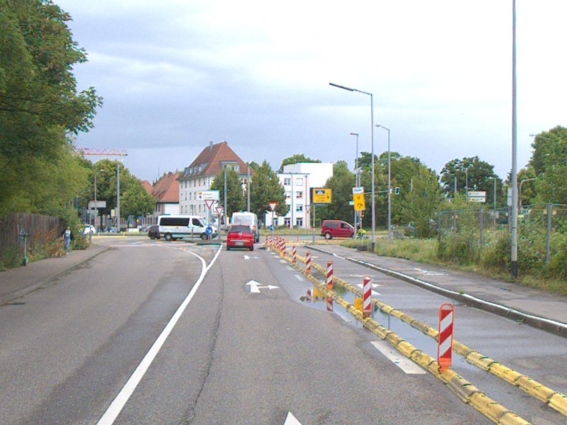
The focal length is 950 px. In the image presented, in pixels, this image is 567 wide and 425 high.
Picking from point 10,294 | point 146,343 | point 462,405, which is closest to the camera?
point 462,405

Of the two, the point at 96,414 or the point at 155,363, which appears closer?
the point at 96,414

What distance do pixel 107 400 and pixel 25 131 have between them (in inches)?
679

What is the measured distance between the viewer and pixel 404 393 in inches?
339

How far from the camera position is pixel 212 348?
1118 centimetres

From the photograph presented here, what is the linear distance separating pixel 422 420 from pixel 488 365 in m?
3.27

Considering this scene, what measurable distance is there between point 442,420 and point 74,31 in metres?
20.6

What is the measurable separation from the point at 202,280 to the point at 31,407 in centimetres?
1699

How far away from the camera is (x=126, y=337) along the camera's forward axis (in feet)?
41.0

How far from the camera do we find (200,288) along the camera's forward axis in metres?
21.6

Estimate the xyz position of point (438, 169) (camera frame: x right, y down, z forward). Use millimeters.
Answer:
(12538, -3287, 77781)

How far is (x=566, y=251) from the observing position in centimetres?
2351

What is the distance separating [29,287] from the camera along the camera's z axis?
22.7 metres

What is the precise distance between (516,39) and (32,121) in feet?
42.8

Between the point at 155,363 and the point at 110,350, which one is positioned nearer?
the point at 155,363

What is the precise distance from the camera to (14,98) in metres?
25.5

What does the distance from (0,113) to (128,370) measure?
19.6 m

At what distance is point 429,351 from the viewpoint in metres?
10.8

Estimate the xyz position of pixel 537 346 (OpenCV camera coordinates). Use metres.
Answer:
(3.29, 1.65, 12.37)

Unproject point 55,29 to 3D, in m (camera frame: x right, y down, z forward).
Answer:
(-5.78, -4.43, 23.99)

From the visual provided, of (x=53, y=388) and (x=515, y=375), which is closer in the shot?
(x=53, y=388)

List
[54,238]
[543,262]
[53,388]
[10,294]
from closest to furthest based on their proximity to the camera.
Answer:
[53,388], [10,294], [543,262], [54,238]

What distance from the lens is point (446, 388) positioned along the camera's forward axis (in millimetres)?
8882
